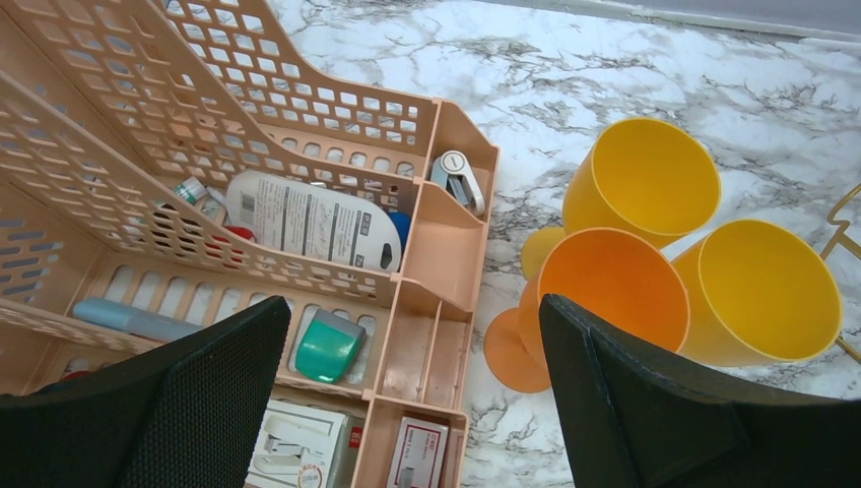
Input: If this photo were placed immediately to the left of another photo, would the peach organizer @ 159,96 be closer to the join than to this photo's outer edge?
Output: no
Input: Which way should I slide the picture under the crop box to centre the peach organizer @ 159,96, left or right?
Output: right
